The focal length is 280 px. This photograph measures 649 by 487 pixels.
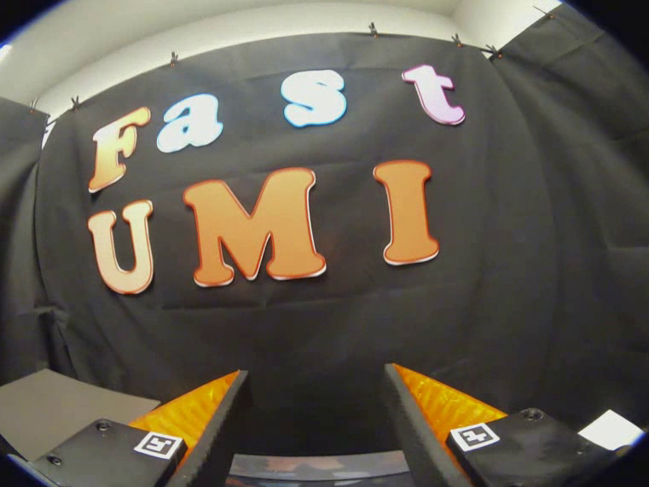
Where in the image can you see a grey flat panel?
(46, 408)

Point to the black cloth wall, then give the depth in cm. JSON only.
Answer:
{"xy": [291, 318], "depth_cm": 70.6}

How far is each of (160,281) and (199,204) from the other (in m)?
0.286

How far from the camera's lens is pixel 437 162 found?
2.397 feet

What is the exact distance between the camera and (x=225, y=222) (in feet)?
2.319

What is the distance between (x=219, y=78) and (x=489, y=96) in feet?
3.223

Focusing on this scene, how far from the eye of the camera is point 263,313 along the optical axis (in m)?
0.704

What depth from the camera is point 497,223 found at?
0.728 m

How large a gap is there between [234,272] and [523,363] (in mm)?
1083

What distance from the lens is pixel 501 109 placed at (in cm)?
73.8

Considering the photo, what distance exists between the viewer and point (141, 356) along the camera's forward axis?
695 mm

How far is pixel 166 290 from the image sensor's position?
70.2 centimetres

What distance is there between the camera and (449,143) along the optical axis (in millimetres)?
735

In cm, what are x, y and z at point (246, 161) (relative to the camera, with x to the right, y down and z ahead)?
(-21.6, -26.6, 72.2)

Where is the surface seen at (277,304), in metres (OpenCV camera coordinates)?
(-0.124, 0.184, 0.706)

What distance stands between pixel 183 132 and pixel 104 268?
584mm
